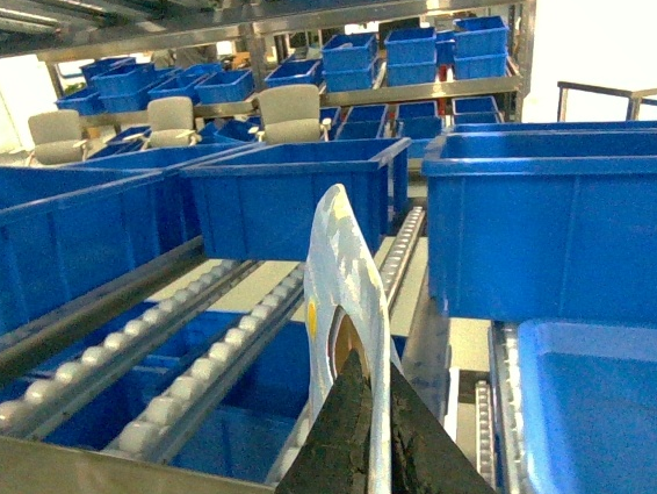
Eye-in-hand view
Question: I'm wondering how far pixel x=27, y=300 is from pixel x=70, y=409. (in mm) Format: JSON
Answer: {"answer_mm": 173}

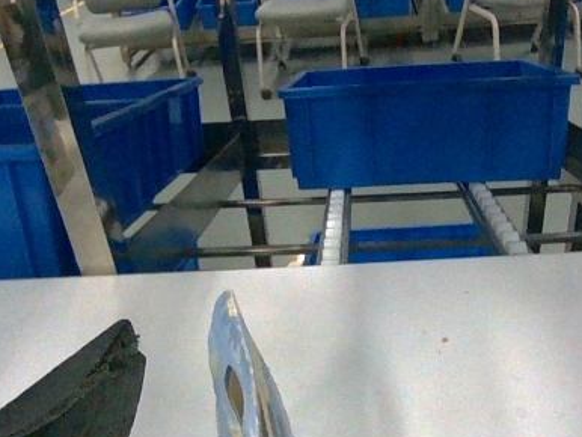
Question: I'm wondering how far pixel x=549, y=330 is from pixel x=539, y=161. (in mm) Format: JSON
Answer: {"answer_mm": 568}

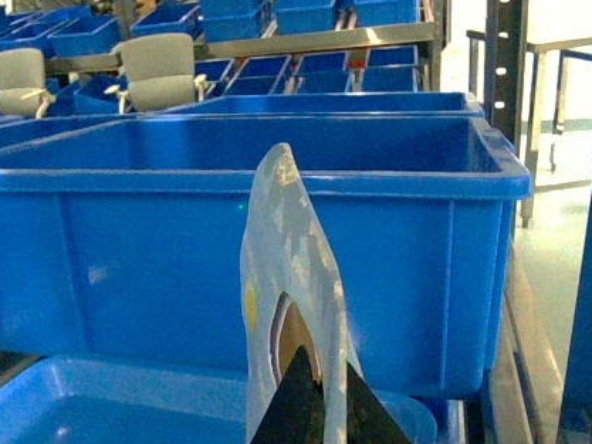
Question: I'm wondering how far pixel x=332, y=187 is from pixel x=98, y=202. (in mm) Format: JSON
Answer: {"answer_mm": 180}

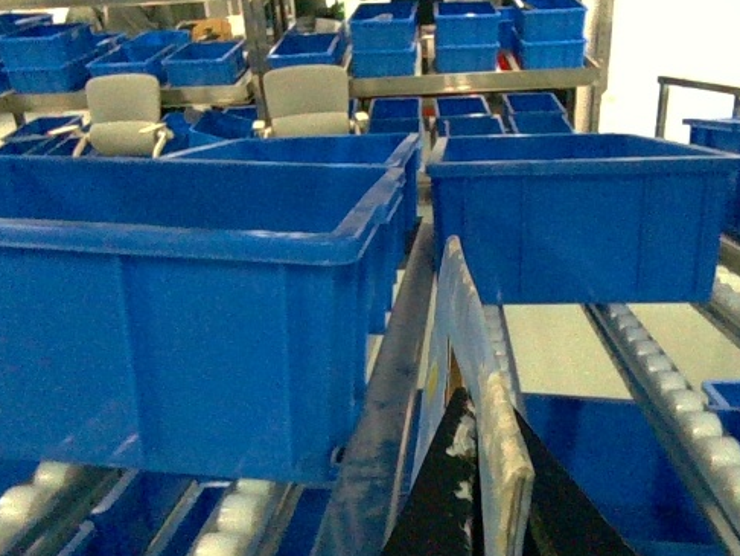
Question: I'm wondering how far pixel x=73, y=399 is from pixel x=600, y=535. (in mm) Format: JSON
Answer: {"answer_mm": 417}

